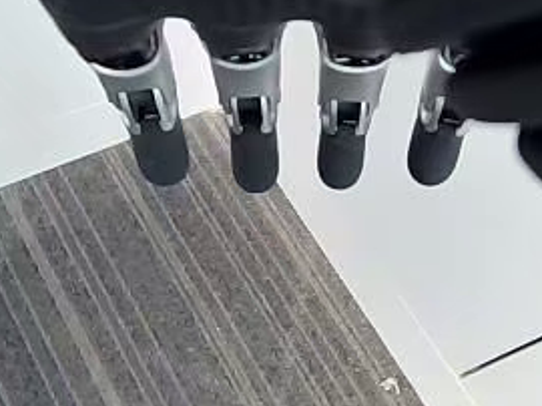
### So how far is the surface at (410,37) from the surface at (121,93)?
roughly 8 cm

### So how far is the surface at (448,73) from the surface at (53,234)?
roughly 63 cm

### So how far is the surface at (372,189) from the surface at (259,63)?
roughly 44 cm

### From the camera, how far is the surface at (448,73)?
Roughly 8 cm from the viewpoint.

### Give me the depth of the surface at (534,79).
That's 6 cm.

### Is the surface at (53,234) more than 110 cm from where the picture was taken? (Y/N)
N

